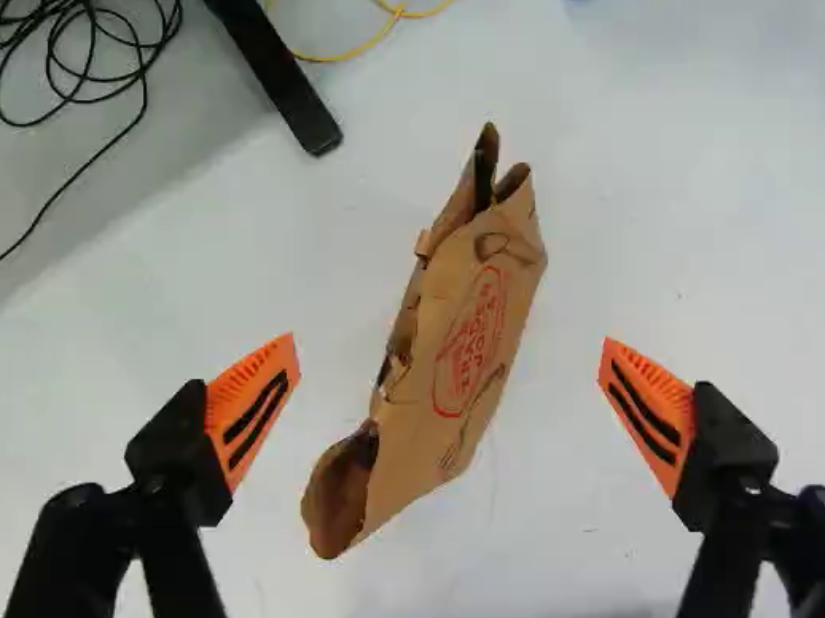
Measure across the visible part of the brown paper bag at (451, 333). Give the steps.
True size ≈ 34.3 cm
Opposite edges: (358, 540), (528, 165)
Size in pixels = √((528 - 358)² + (540 - 165)²) = 412 px
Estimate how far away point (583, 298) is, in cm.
63.0
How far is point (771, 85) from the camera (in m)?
0.657
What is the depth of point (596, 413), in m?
0.616
